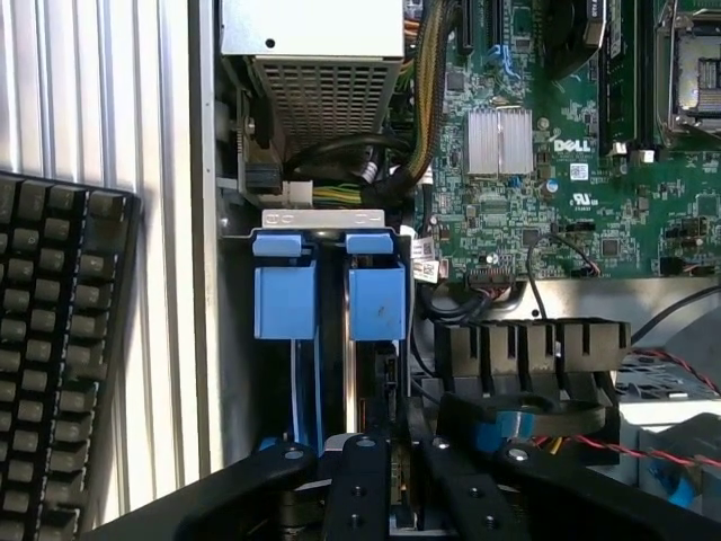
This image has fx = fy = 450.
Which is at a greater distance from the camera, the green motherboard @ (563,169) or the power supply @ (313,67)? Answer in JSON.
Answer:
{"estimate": "green motherboard"}
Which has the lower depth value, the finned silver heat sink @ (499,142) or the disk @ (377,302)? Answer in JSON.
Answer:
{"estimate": "disk"}
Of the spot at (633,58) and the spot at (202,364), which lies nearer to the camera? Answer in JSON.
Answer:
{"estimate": "spot at (202,364)"}
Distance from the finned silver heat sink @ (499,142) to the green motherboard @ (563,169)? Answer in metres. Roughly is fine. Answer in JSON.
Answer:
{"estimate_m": 0.05}
